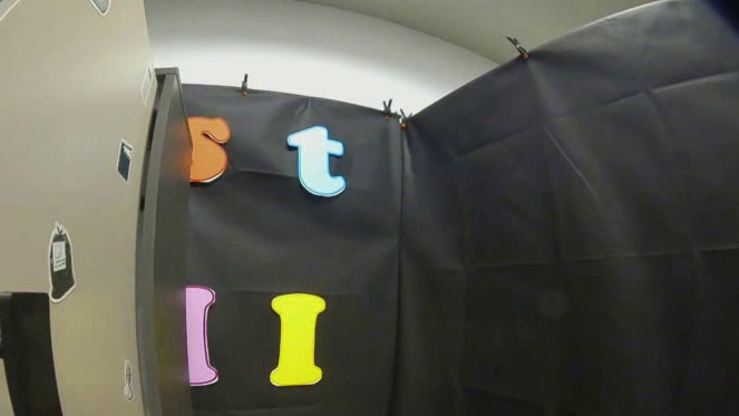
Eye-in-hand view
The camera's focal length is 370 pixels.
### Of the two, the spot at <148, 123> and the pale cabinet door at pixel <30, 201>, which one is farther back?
The spot at <148, 123>.

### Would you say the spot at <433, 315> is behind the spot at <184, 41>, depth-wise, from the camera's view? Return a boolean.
False

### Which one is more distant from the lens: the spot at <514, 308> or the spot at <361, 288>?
The spot at <361, 288>.

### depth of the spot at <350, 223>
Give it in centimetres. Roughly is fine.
99 centimetres.

